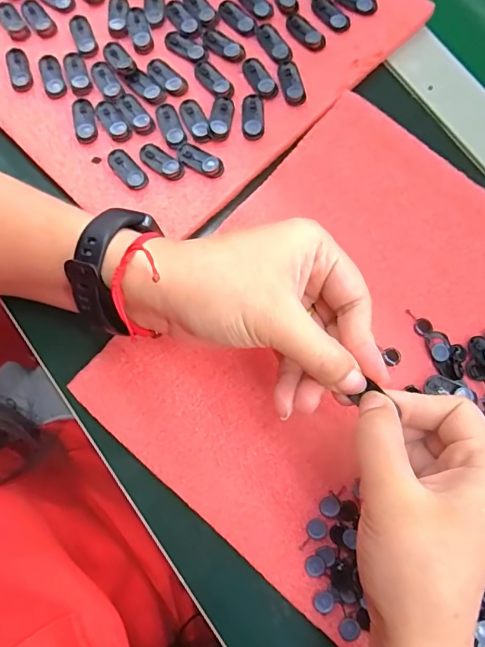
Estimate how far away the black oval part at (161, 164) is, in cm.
29.9
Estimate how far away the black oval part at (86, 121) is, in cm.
30.6
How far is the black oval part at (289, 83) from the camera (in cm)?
31.1
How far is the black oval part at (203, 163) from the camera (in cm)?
30.0
